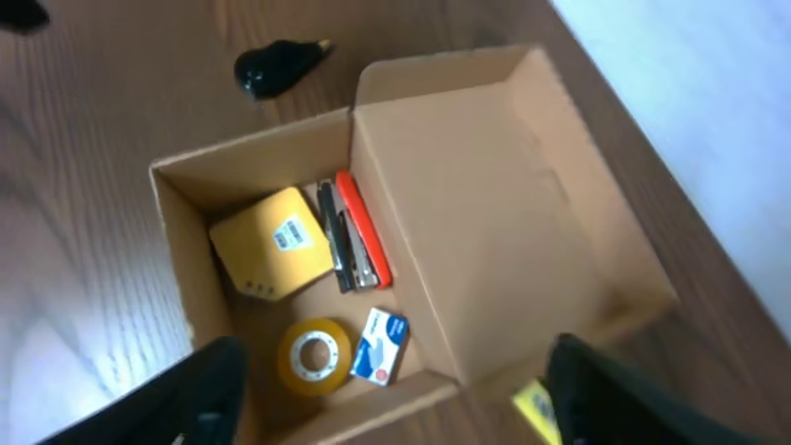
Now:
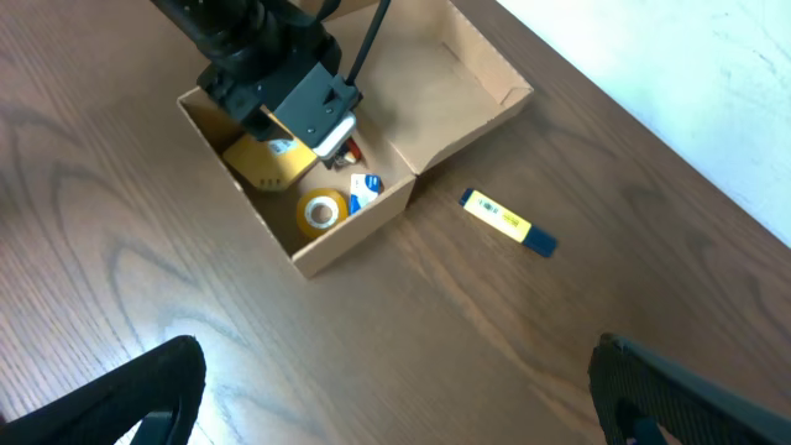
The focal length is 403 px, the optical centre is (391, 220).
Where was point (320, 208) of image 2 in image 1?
[315, 345]
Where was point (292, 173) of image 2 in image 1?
[292, 282]
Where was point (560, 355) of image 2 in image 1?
out of view
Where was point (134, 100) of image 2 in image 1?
[129, 117]
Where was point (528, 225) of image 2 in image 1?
out of view
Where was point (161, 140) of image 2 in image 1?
[143, 180]
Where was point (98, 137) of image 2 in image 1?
[67, 154]
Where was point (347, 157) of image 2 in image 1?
[372, 288]
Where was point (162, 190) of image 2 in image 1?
[120, 252]
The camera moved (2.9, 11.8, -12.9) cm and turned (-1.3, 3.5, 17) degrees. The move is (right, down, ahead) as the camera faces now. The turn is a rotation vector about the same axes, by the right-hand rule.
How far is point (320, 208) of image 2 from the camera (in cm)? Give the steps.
Match in image 1: (315, 345)
Lens distortion: small
With the camera's turn undone = (315, 345) rotated by (1.3, -3.5, -17) degrees = (329, 357)
Parallax in y = 357 - 208 = 149 px
Pixels from centre = 357 - 220 = 137 px
Depth = (focal length · move down - pixels from centre · move ahead) / parallax = (403 · 11.8 - 137 · (-12.9)) / 149 = (4755.4 - (-1767.3)) / 149 = 6522.7 / 149 = 43.8 cm
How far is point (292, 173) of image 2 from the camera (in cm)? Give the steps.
Match in image 1: (292, 282)
Lens distortion: small
With the camera's turn undone = (292, 282) rotated by (1.3, -3.5, -17) degrees = (288, 304)
Parallax in y = 304 - 173 = 131 px
Pixels from centre = 304 - 220 = 84 px
Depth = (focal length · move down - pixels from centre · move ahead) / parallax = (403 · 11.8 - 84 · (-12.9)) / 131 = (4755.4 - (-1083.6)) / 131 = 5839 / 131 = 44.6 cm
